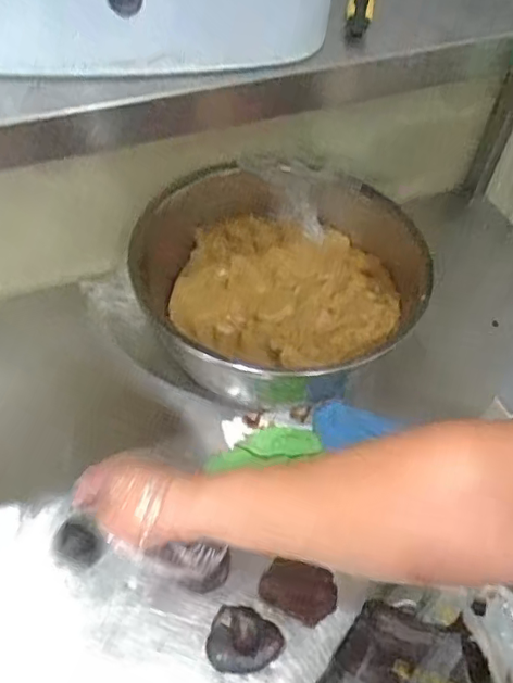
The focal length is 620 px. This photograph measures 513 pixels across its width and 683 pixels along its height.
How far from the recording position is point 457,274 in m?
1.105

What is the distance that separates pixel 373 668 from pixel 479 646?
0.136 metres

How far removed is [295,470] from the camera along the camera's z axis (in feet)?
1.390

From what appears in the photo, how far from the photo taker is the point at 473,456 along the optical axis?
1.172ft

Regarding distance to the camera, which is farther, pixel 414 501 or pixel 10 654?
pixel 10 654

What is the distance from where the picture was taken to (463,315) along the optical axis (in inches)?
46.44

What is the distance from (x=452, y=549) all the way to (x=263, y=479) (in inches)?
5.22

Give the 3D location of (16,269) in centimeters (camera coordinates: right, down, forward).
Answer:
(-30.5, -9.1, 80.7)

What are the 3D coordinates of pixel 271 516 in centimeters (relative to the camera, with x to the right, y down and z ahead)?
(1.0, 12.1, 42.8)

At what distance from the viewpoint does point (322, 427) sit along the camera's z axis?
677 millimetres

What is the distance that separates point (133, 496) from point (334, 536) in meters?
0.175

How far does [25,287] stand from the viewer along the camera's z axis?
83.7cm

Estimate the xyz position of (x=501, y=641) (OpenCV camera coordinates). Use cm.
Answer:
(23.1, 28.3, 57.4)

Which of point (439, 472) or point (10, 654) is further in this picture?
point (10, 654)

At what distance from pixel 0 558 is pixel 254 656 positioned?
0.875 feet

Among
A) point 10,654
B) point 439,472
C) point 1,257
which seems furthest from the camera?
point 1,257

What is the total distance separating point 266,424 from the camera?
727mm

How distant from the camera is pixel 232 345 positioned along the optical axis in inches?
31.20

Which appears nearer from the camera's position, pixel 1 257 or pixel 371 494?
pixel 371 494

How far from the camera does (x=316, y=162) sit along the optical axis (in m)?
0.808

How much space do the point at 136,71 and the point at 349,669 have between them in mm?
480

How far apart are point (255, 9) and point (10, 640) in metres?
0.626

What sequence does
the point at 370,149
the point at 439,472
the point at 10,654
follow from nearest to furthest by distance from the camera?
the point at 439,472, the point at 10,654, the point at 370,149
